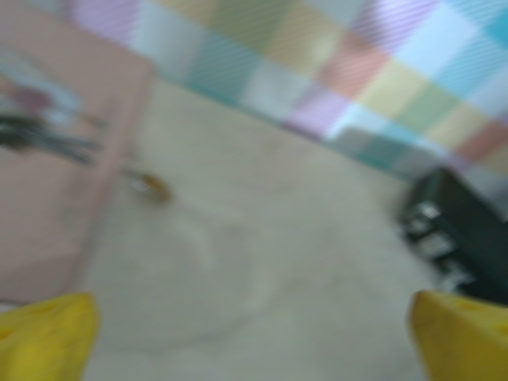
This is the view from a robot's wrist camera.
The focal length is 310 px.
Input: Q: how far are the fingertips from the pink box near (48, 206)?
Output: ~13.8 cm
